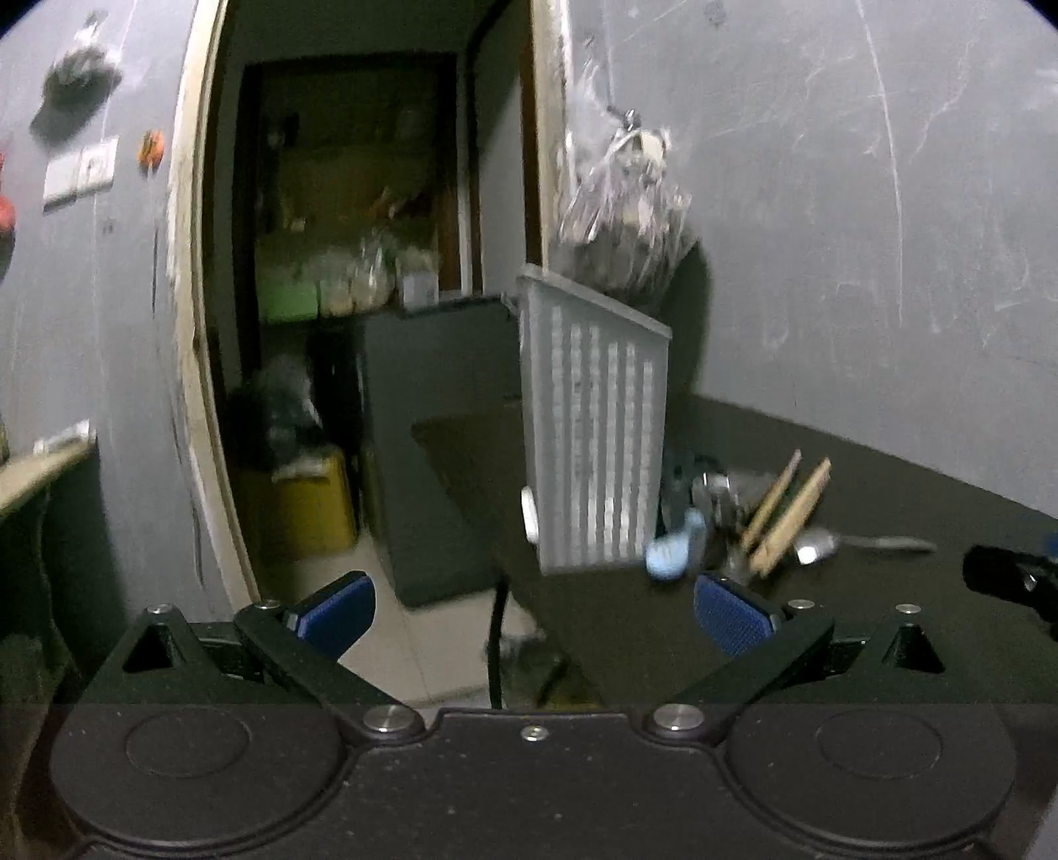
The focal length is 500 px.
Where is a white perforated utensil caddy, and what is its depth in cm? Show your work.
Pixel: (593, 356)
Opposite edges: (523, 419), (663, 415)
Span in the image = sqrt((663 - 523)^2 + (419 - 415)^2) = 140 px
Physical span: about 7.9 cm
Depth = focal length * physical span / span in the image = 500 * 7.9 / 140 = 28.2 cm
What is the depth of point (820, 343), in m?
0.570
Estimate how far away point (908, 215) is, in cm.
39.8
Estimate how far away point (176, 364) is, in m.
0.695
